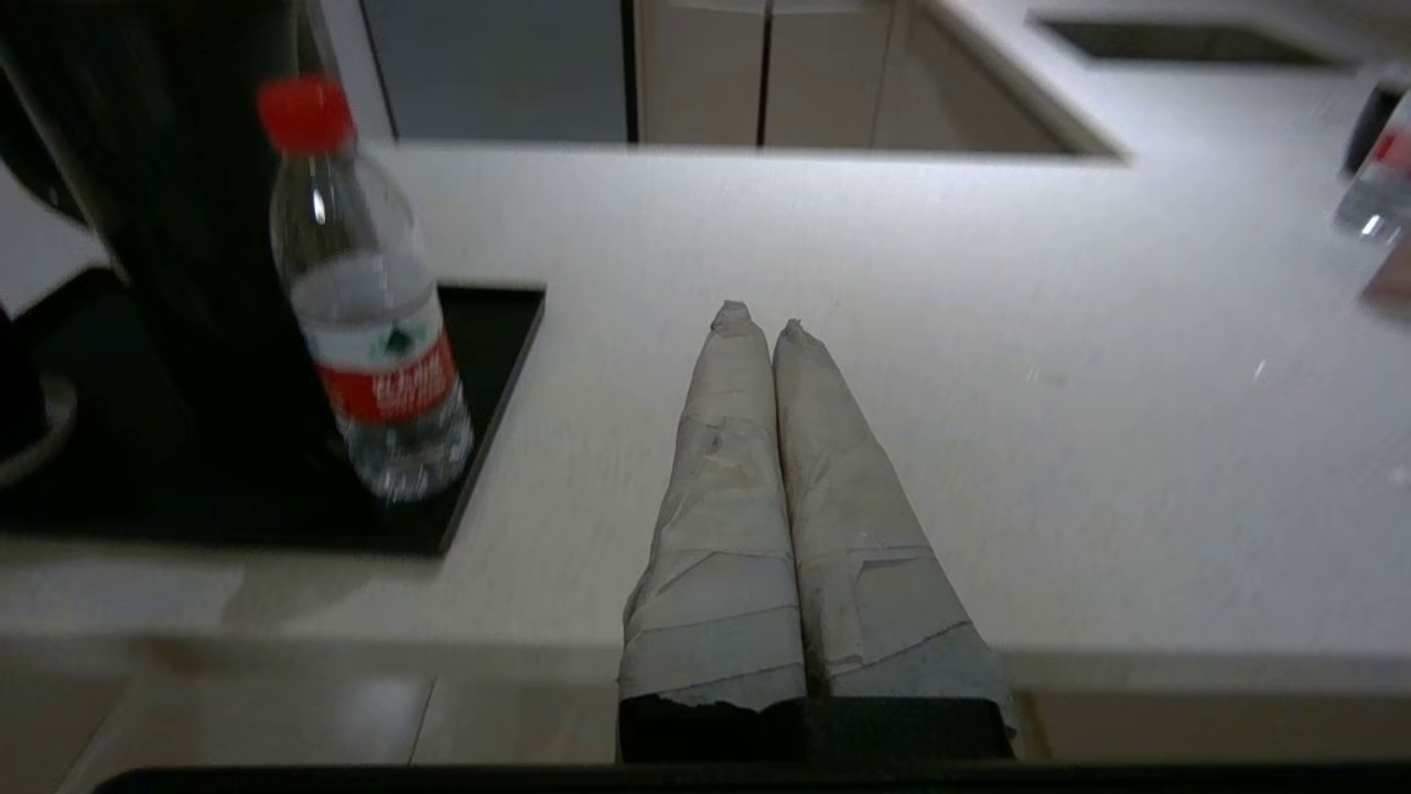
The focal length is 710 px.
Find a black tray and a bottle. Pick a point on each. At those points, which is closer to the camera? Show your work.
Black tray: pixel (144, 481), depth ≈ 38.9 cm
Bottle: pixel (359, 285), depth ≈ 30.6 cm
Comparison: 30.6 < 38.9
Closer: bottle
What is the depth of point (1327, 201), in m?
0.678
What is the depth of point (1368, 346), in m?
0.509
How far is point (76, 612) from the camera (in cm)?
33.4
